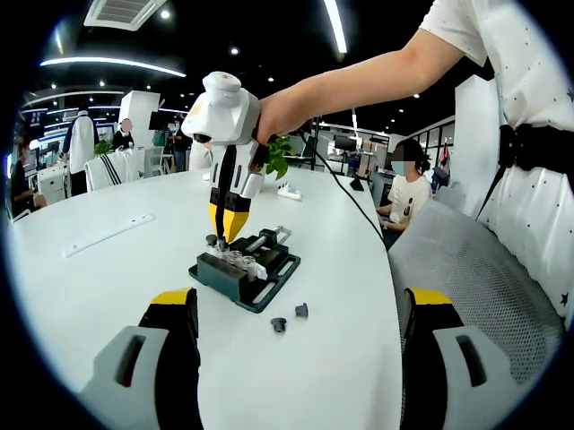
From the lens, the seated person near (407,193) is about 106 centimetres away.
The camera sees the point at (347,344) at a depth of 18 centimetres.
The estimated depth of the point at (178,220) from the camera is 42 centimetres.
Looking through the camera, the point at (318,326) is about 20 centimetres away.
